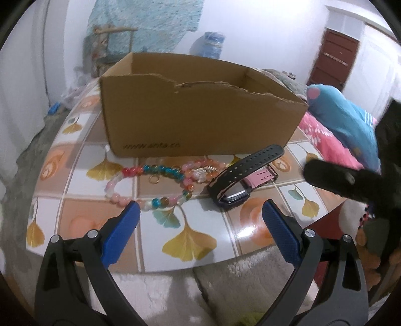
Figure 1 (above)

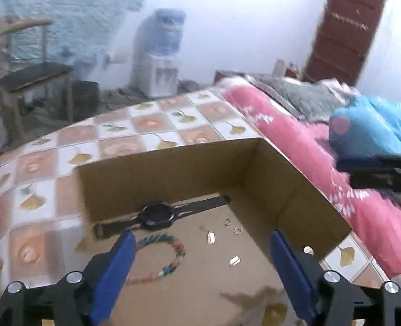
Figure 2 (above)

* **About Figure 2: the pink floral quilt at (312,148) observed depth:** 563 millimetres
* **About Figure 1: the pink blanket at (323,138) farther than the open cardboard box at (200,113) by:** 202 millimetres
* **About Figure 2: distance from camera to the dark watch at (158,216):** 327 millimetres
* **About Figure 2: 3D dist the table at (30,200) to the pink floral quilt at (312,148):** 662 millimetres
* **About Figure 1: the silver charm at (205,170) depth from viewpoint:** 202 millimetres
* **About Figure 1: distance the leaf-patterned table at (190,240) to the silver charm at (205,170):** 92 millimetres
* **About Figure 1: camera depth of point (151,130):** 168 millimetres
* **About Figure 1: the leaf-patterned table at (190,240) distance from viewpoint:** 145 millimetres
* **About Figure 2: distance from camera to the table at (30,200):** 305 millimetres
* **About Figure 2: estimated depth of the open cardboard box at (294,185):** 327 millimetres
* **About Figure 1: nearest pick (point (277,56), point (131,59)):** point (131,59)
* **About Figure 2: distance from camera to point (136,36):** 1584 millimetres
